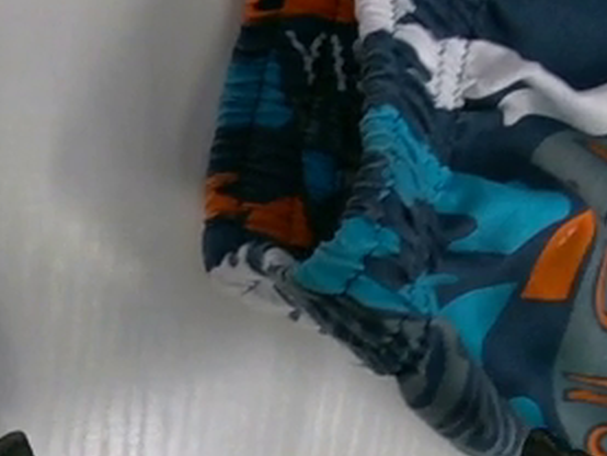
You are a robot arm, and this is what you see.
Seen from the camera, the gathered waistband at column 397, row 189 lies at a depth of 0.128 metres.
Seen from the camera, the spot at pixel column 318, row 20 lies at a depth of 0.157 metres.
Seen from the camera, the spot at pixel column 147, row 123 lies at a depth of 0.155 metres.
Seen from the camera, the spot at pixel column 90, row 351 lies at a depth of 0.154 metres.
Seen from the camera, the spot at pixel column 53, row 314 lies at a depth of 0.149 metres.
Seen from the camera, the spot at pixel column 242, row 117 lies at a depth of 0.155 metres.
